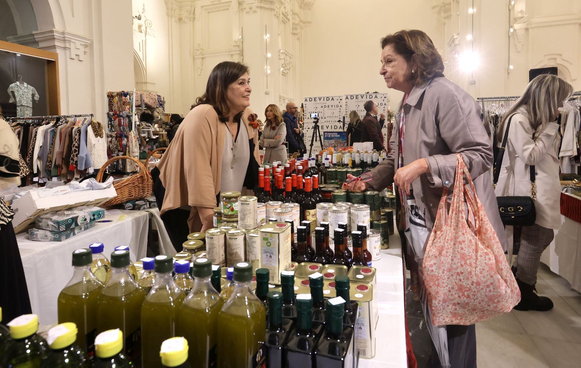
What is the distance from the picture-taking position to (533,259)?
3172 millimetres

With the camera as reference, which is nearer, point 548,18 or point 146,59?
point 548,18

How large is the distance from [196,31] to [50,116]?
33.4 ft

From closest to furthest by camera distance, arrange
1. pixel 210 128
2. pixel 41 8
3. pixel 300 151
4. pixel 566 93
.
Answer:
1. pixel 210 128
2. pixel 566 93
3. pixel 41 8
4. pixel 300 151

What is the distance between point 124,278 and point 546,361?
9.89 ft

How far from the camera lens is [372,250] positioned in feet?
5.92

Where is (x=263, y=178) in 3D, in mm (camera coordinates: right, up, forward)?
(-147, 31, 2002)

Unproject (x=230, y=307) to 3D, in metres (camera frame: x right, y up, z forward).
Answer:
(-0.13, -0.27, 0.79)

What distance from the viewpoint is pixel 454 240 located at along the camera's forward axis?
1580 millimetres

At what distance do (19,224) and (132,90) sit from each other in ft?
14.5

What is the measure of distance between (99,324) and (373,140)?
5686 mm

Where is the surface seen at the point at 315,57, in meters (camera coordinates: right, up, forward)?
(1.18, 5.97, 17.20)

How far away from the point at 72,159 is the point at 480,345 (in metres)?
5.16

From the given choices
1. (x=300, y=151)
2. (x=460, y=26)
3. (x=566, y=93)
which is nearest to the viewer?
(x=566, y=93)

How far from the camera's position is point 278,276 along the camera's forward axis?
4.29 feet

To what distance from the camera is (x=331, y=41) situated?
666 inches

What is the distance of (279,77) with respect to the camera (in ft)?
44.7

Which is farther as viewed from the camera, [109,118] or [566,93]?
[109,118]

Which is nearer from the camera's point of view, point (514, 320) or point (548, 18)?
point (514, 320)

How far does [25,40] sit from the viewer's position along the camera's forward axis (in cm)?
572

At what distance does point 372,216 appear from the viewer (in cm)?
200

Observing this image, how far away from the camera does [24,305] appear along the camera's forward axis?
6.03ft

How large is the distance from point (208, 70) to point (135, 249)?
12060mm
